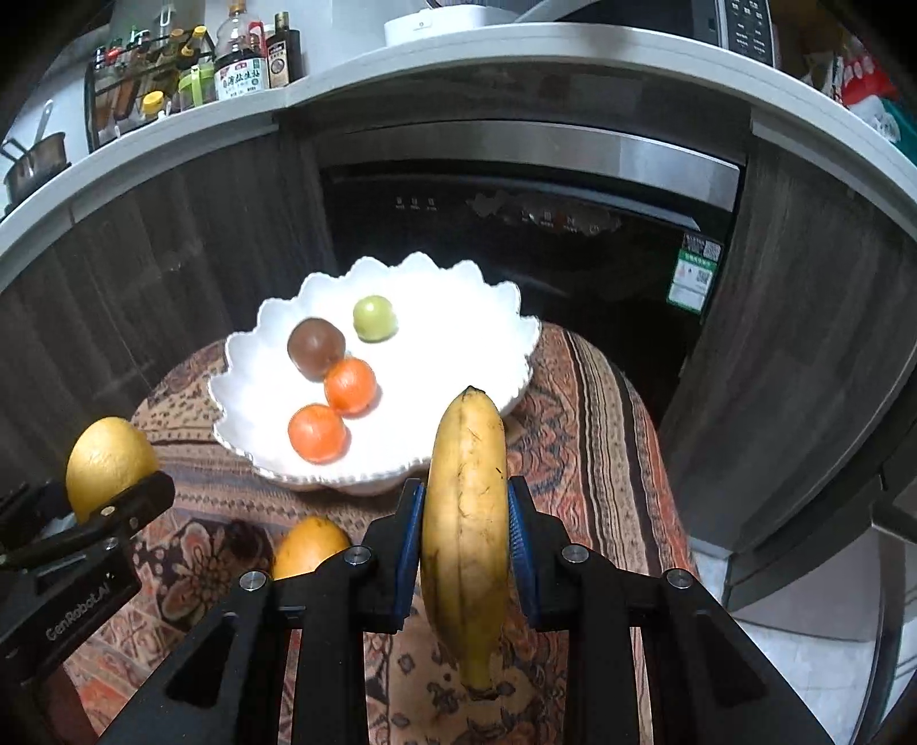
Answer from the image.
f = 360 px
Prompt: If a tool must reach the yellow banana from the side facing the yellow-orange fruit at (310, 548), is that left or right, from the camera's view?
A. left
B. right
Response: A.

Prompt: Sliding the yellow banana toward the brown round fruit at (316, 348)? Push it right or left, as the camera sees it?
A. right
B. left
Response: B.

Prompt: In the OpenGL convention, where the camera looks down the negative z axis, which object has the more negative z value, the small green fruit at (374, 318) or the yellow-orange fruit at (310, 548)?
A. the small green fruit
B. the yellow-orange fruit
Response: A.

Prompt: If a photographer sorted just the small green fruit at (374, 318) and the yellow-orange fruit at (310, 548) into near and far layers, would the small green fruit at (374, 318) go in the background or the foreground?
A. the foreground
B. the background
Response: B.

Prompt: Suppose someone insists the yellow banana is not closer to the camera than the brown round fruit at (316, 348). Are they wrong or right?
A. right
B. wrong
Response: B.

